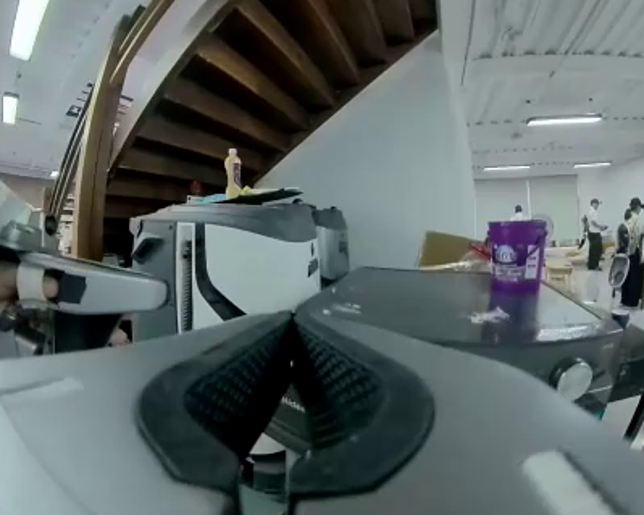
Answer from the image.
- Using depth, how far is the purple cup at (517,257) from the surface at (428,33)? Report lengths in centimetres. Just the number.
= 184.9
- Using depth, how far is the surface at (381,217) from the surface at (394,126)? Report lengths in centimetres. Just the number.
= 68.5
- Using depth, how far is the surface at (96,226) from the surface at (263,44)? Report lengths in centimetres. Just the number.
= 137.5
- Using depth, how far is the surface at (342,289) from the surface at (146,112)? Report lengths in centimetres. Just the number.
= 120.4
- Which sits closer to the camera, the surface at (342,289) or the surface at (263,44), in this frame?
= surface at (342,289)
- Is the purple cup at (517,257) at less than 100cm from the camera? True or false?
= true
- Let me know the depth of the surface at (394,126). Report lengths in centimetres. Just the number.
= 160.9
